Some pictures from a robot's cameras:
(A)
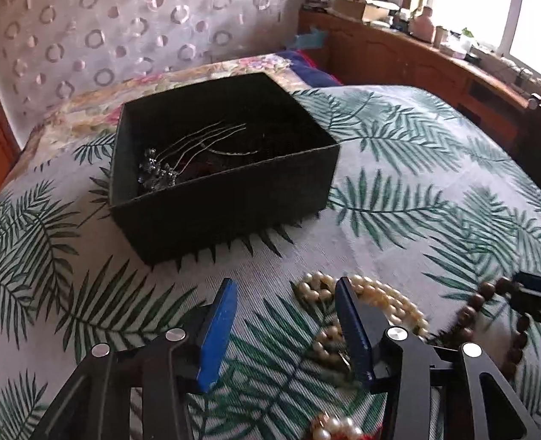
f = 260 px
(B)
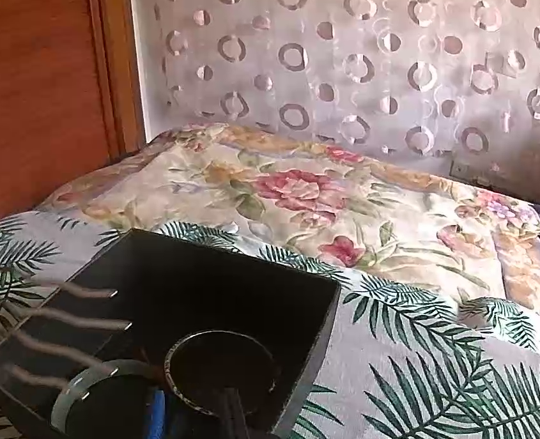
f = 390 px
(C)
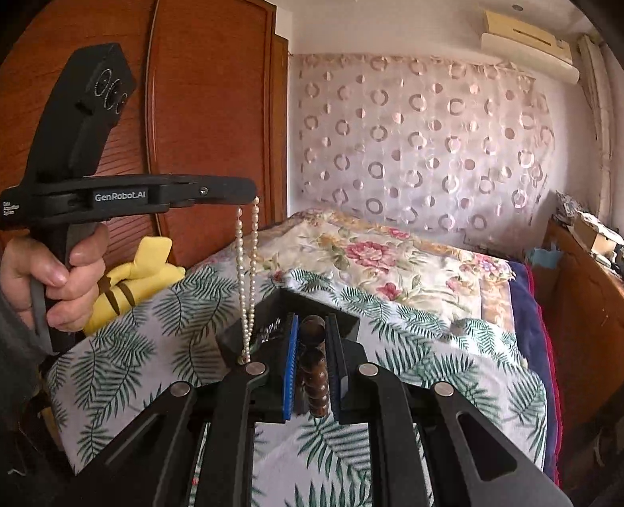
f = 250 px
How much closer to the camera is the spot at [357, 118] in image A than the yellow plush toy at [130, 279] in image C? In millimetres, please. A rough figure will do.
310 mm
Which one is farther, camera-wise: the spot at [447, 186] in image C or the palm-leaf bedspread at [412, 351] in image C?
The spot at [447, 186] in image C
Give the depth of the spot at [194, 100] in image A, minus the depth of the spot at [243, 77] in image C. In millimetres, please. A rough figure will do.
-764 mm
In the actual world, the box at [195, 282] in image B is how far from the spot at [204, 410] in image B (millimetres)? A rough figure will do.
Approximately 75 mm
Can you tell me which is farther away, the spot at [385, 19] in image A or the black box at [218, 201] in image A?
The spot at [385, 19] in image A
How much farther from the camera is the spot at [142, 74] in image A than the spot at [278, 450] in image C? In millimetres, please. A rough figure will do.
1371 mm
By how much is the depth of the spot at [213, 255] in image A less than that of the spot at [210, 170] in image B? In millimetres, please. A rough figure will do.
979 mm
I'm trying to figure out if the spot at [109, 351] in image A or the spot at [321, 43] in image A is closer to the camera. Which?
The spot at [109, 351] in image A
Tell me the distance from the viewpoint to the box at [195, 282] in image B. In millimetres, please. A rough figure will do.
Approximately 216 mm
